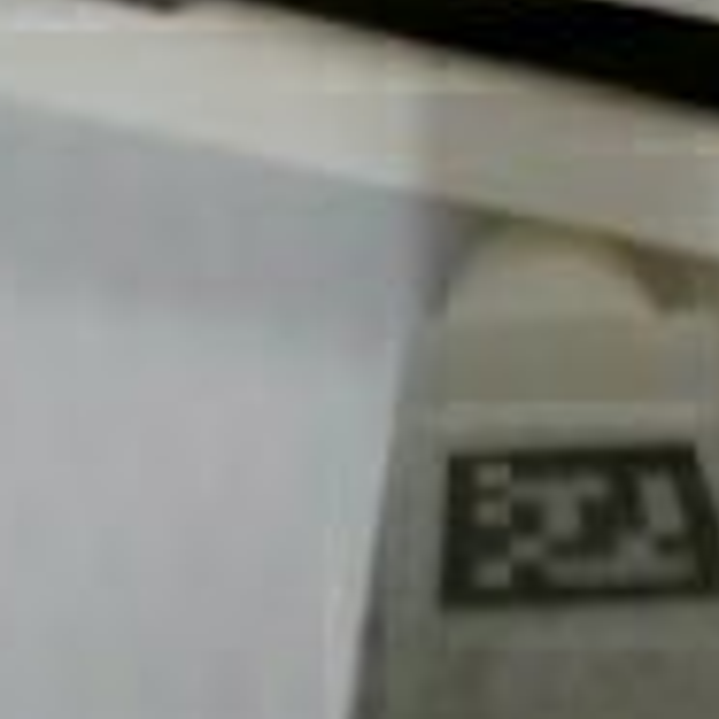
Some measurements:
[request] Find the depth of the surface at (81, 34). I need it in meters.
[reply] 0.128 meters
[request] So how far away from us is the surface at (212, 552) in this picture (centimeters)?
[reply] 15.6 centimeters
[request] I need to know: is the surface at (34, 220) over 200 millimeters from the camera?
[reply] no
